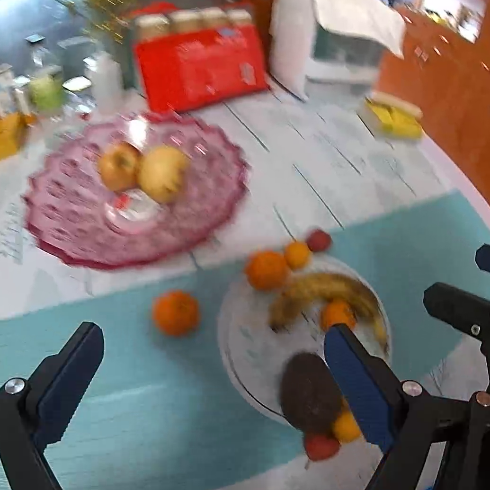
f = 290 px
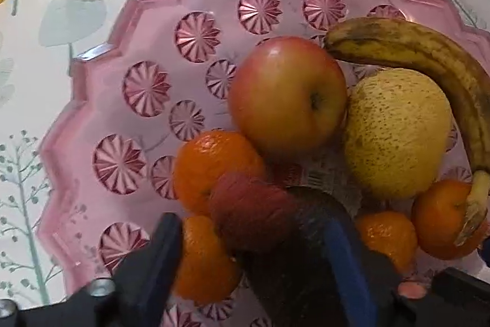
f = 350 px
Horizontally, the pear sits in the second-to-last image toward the left.
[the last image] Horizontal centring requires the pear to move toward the left.
